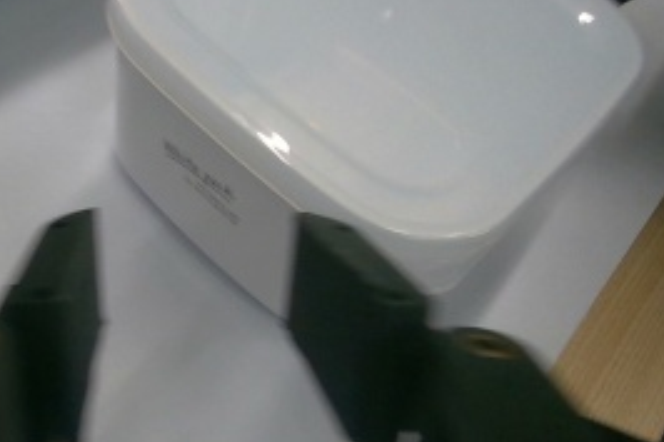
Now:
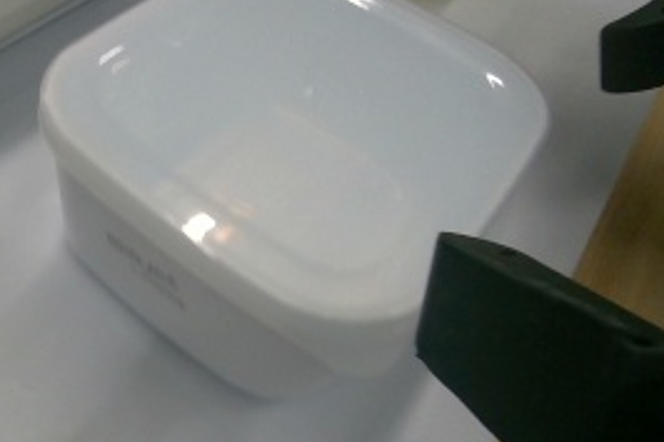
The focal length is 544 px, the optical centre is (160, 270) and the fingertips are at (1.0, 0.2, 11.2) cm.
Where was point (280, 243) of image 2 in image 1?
[355, 158]
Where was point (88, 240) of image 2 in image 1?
[140, 152]
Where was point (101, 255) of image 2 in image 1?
[152, 168]
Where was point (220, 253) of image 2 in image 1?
[295, 162]
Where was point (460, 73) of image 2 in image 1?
[553, 4]
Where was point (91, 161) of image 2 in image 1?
[162, 58]
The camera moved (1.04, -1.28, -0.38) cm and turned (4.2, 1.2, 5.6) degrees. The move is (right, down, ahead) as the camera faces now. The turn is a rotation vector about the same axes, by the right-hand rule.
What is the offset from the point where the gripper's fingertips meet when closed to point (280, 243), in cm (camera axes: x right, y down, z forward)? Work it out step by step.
In image 1: (355, 158)
Lens distortion: small
With the camera's turn undone = (355, 158) rotated by (-4.2, -1.2, -5.6) degrees = (330, 182)
Shift in y = 182 - 243 = -61 px
Pixels from centre = 182 - 270 = -88 px
Depth = (focal length * move down - pixels from centre * move ahead) / shift = (544 * (-1.28) - (-88) * (-0.38)) / (-61) = (-696.32 - 33.44) / (-61) = -729.76 / (-61) = 12.0 cm
Right of the camera = (x - centre x) * depth / focal length = (280 - 160) * 12.0 / 544 = 2.6 cm
Down from the camera = (y - centre y) * depth / focal length = (243 - 270) * 12.0 / 544 = -0.6 cm
From the fingertips = (right, down, depth) - fingertips = (2.6, -0.6, 12.0) - (1.0, 0.2, 11.2) = (1.6, -0.8, 0.8) cm
Between the fingers? maybe
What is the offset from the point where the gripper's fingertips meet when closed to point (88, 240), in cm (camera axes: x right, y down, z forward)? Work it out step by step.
In image 1: (140, 152)
Lens distortion: small
With the camera's turn undone = (140, 152) rotated by (-4.2, -1.2, -5.6) degrees = (120, 196)
Shift in y = 196 - 240 = -44 px
Pixels from centre = 196 - 270 = -74 px
Depth = (focal length * move down - pixels from centre * move ahead) / shift = (544 * (-1.28) - (-74) * (-0.38)) / (-44) = (-696.32 - 28.12) / (-44) = -724.44 / (-44) = 16.5 cm
Right of the camera = (x - centre x) * depth / focal length = (88 - 160) * 16.5 / 544 = -2.2 cm
Down from the camera = (y - centre y) * depth / focal length = (240 - 270) * 16.5 / 544 = -0.9 cm
From the fingertips = (right, down, depth) - fingertips = (-2.2, -0.9, 16.5) - (1.0, 0.2, 11.2) = (-3.2, -1.1, 5.3) cm
Between the fingers? no
